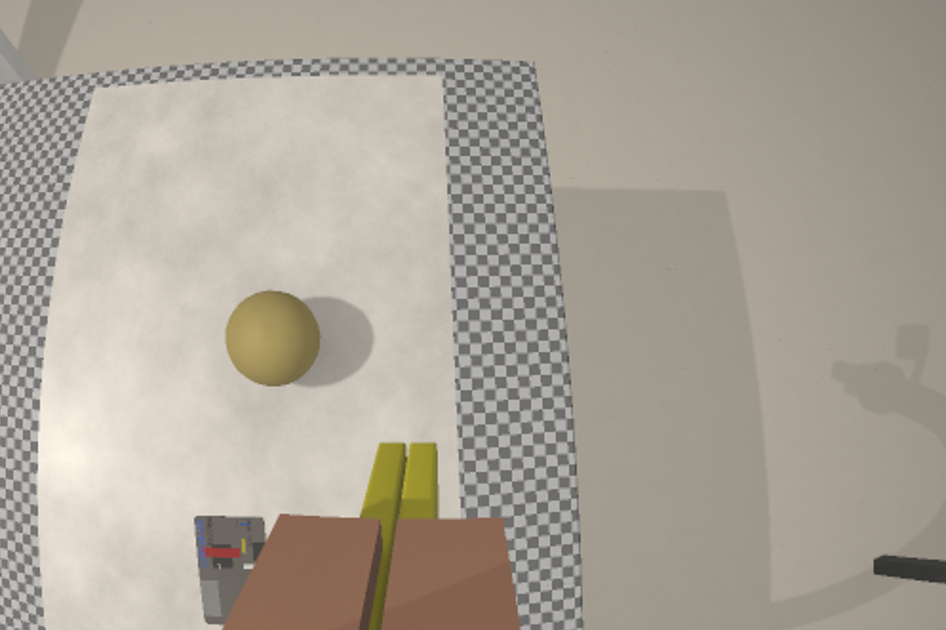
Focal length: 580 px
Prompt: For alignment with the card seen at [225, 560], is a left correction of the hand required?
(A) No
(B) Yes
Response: B

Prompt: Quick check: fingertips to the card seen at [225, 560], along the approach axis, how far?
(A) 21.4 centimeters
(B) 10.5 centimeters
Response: A

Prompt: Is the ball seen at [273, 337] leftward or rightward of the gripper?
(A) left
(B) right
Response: A

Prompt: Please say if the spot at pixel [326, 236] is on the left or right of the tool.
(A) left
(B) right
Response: A

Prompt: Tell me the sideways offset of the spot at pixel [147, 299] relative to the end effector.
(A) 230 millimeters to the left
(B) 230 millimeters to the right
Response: A

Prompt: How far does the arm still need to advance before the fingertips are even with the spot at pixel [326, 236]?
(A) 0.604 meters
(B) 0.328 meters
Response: B

